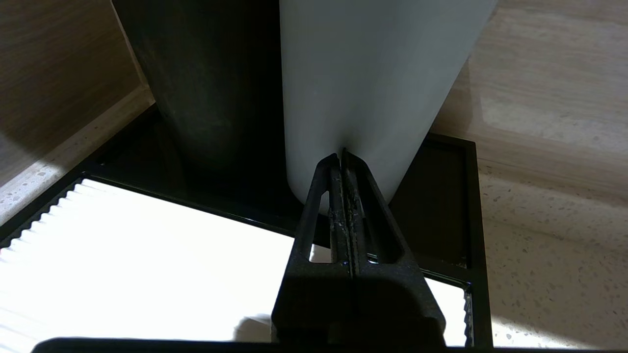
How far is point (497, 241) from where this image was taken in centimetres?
22.9

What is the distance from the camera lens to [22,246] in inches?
5.41

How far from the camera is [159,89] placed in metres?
0.139

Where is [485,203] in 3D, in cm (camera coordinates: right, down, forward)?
(12.7, 1.7, 23.3)

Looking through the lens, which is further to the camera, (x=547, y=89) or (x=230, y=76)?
(x=547, y=89)

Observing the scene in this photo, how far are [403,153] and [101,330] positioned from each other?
134 millimetres

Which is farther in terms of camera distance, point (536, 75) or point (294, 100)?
point (536, 75)

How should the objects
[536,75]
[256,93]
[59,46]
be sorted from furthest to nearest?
1. [59,46]
2. [536,75]
3. [256,93]

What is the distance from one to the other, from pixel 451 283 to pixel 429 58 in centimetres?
9.4

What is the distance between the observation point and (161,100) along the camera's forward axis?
144 millimetres

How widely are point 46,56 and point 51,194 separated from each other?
10.1 centimetres

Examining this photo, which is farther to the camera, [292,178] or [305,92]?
[292,178]

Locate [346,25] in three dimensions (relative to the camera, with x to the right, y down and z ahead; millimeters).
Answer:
(10, -45, 92)

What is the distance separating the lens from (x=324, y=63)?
0.104 meters

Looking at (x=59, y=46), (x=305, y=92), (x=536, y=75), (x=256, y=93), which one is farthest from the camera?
(x=59, y=46)

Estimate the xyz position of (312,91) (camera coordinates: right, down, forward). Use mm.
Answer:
(0, -32, 114)

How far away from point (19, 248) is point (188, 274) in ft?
0.250

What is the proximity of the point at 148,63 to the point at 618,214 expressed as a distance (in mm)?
289

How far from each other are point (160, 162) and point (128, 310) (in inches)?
3.32

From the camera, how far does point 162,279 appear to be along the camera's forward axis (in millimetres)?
129

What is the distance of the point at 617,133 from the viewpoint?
185 millimetres

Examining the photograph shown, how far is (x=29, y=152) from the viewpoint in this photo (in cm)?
20.1

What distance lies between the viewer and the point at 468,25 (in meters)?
0.094
